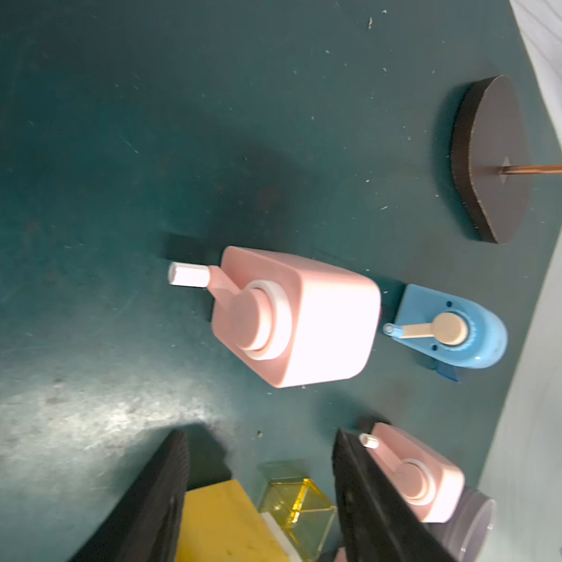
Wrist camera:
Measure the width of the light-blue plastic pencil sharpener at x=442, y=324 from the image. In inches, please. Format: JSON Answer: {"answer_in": 2.2}
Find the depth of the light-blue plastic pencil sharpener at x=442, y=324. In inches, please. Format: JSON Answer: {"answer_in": 10.9}
